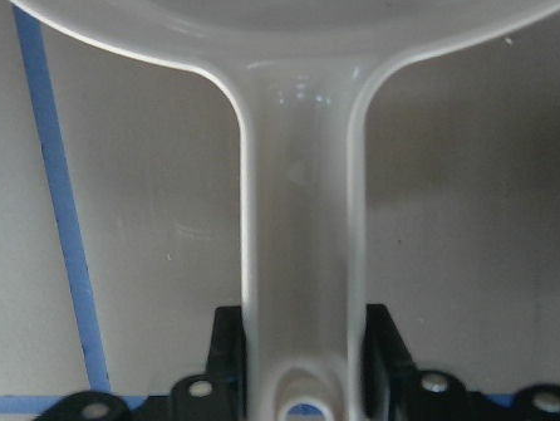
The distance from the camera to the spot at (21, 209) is 10 in.
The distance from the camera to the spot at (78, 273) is 10 in.
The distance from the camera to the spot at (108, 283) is 10 in.
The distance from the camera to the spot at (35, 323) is 10 in.
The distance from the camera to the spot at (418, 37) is 6 in.
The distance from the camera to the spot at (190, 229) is 9 in.
